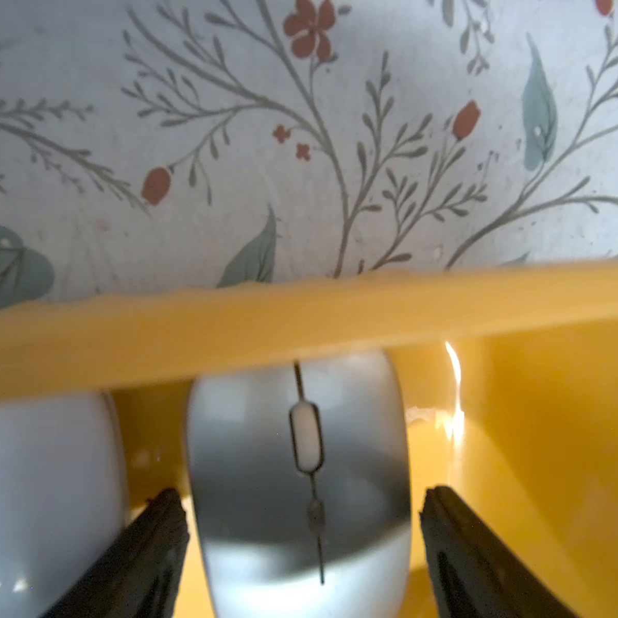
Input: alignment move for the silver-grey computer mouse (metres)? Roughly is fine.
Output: left: 0.00, then up: 0.02
